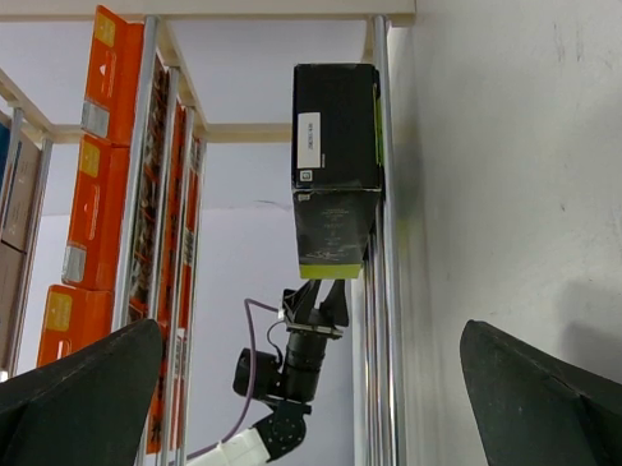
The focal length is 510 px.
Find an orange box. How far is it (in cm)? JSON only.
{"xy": [91, 253], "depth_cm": 31.0}
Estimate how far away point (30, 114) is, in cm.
48.8
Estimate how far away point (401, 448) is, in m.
0.28
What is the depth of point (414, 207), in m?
0.34
